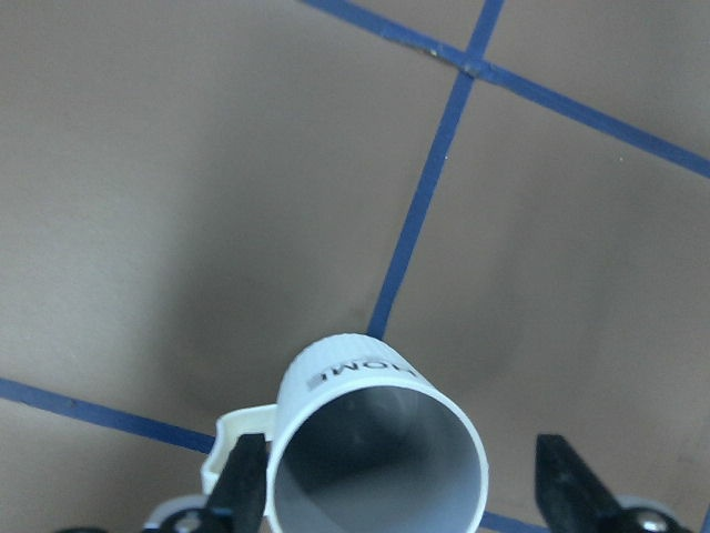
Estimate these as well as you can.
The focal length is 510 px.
Depth-wise, along the approach, the cup seen at (375, 454) lies in front of the fingers by 12.1 cm.
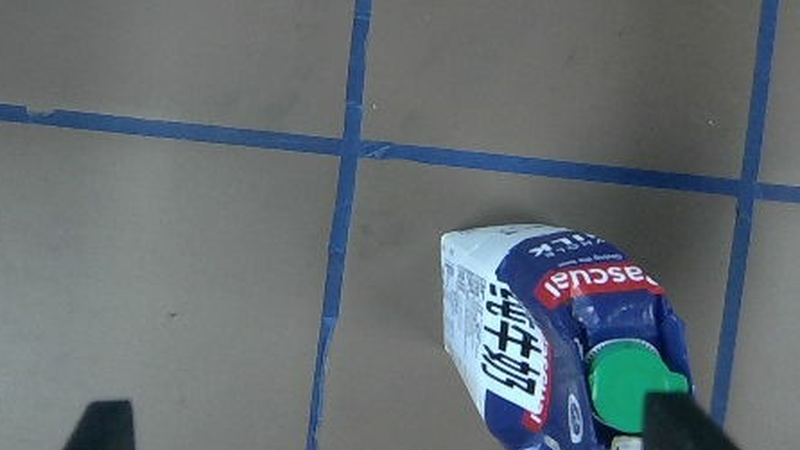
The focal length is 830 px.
Depth-wise, along the approach, the green cap seen at (626, 368) lies in front of the fingers by 14.4 cm.
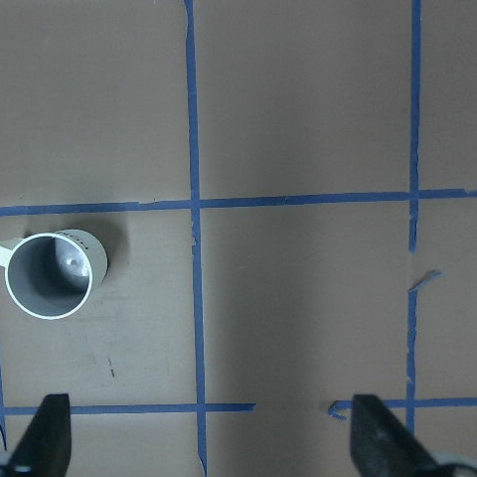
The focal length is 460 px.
Depth-wise, along the approach, the cup seen at (55, 268) lies in front of the fingers by 37.3 cm.
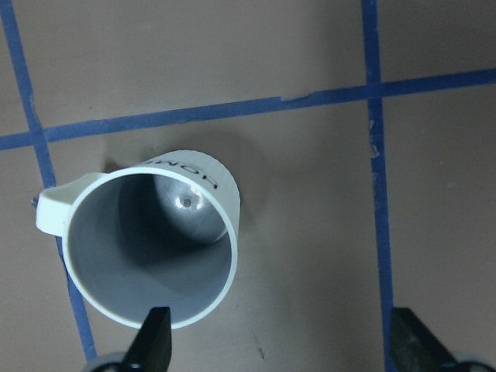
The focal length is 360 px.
Depth-wise, along the approach, the cup seen at (147, 229) lies in front of the fingers by 10.3 cm.
